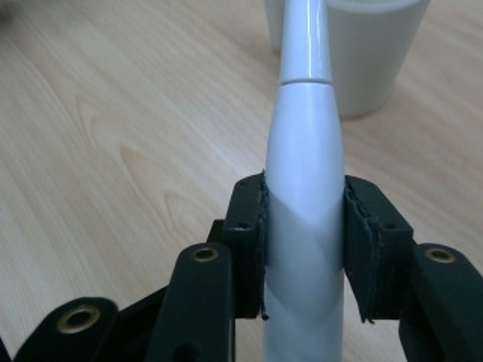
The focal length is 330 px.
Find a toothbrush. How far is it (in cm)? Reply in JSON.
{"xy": [304, 196], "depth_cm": 8.8}
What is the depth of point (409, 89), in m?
0.25
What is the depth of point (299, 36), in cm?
9.3
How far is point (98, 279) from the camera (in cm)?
21.1
